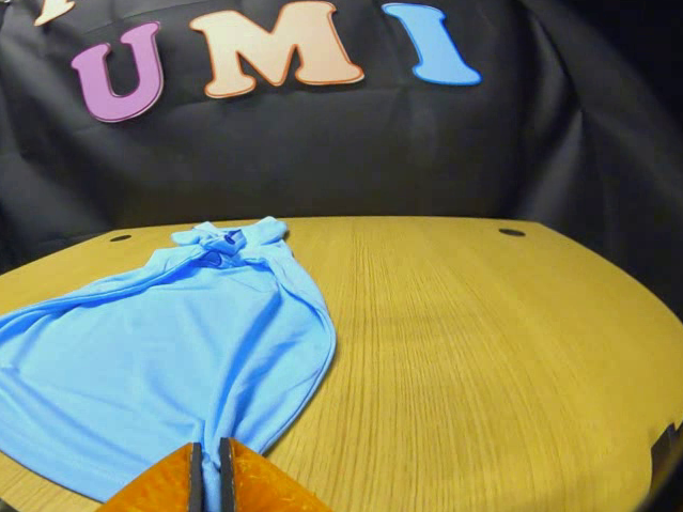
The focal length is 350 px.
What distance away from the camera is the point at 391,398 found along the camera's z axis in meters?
0.191

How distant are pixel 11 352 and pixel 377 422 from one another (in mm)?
321

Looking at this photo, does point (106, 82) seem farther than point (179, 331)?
Yes

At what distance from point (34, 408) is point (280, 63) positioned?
2.676 ft

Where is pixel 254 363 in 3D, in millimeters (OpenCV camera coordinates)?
(-55, 82, 211)

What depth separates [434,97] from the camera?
26.82 inches

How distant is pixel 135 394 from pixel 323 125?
2.286 feet

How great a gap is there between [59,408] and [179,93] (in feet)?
2.600

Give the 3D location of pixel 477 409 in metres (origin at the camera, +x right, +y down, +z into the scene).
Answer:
(0.092, 0.096, 0.177)

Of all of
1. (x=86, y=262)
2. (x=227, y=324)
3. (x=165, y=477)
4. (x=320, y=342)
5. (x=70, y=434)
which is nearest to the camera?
(x=165, y=477)

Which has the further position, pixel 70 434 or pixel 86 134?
pixel 86 134

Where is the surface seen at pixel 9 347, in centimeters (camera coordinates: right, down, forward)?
(-30.5, 9.3, 19.4)

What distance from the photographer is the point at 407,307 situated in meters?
0.316

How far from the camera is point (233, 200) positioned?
77.8 cm

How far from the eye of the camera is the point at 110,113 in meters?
0.658

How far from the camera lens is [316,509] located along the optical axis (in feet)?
0.261

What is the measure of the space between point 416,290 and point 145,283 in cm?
30.7

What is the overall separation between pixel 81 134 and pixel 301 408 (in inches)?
37.18

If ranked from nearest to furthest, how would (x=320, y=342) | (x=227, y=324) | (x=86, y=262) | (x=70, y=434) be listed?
(x=70, y=434)
(x=320, y=342)
(x=227, y=324)
(x=86, y=262)

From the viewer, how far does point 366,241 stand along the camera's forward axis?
570 mm

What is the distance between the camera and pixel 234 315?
28.8cm

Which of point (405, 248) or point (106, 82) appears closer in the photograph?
point (405, 248)

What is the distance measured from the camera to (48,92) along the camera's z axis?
23.57 inches
